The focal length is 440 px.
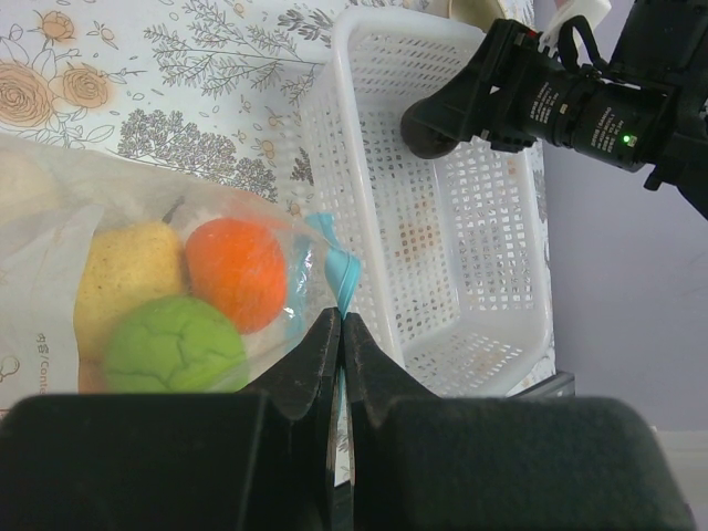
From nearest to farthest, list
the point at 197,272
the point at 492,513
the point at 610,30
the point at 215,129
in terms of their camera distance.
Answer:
the point at 492,513
the point at 197,272
the point at 215,129
the point at 610,30

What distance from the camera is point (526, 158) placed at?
471mm

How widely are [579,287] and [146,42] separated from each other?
736mm

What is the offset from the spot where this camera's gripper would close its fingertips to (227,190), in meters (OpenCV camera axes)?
(-0.094, -0.082, 0.202)

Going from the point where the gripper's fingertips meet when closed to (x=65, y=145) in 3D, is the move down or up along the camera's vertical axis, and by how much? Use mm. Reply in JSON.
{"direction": "up", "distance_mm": 99}

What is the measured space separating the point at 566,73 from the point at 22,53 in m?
0.372

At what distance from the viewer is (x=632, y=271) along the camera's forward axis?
27.35 inches

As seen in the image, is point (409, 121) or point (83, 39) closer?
point (83, 39)

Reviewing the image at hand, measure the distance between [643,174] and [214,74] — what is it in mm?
656

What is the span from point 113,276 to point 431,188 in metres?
0.383

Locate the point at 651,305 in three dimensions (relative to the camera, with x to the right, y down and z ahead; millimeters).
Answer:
(485, 58, 680)

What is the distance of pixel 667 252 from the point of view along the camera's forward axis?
65.8cm

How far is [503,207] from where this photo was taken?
0.494m

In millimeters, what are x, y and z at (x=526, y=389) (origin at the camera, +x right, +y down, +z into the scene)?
(284, 189, 678)

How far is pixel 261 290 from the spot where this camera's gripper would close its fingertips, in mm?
126

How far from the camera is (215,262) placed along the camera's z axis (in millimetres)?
259

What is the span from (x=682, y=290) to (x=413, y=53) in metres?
0.565

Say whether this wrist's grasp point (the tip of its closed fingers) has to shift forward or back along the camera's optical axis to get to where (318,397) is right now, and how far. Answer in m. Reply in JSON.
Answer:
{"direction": "back", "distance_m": 0.072}

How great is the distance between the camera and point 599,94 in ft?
1.006

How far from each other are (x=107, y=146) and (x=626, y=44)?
1.196 feet

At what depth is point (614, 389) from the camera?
0.732 metres

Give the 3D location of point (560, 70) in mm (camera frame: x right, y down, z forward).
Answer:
(164, -152, 327)

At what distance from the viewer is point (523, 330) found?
503 millimetres

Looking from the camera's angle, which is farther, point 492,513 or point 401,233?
point 401,233

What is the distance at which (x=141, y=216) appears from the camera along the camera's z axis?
301 millimetres

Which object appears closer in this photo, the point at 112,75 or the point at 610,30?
the point at 112,75

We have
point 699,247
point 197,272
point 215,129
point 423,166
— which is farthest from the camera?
point 699,247
